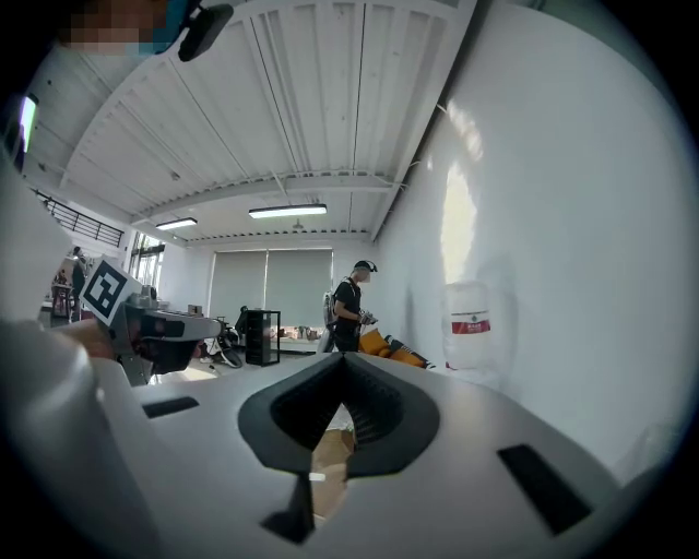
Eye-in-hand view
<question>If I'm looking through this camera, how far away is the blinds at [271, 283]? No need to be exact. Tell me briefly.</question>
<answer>Somewhere near 3.8 m.</answer>
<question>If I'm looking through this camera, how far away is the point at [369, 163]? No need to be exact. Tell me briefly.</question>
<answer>Somewhere near 1.8 m.</answer>
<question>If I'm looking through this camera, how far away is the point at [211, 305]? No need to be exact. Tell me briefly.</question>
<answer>Somewhere near 3.6 m.</answer>
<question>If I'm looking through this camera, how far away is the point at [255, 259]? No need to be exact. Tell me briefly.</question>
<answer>Somewhere near 3.8 m.</answer>
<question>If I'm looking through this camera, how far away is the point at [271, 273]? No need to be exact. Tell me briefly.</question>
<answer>Somewhere near 3.8 m.</answer>
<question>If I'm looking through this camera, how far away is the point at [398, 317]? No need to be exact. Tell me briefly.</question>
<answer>Somewhere near 2.4 m.</answer>
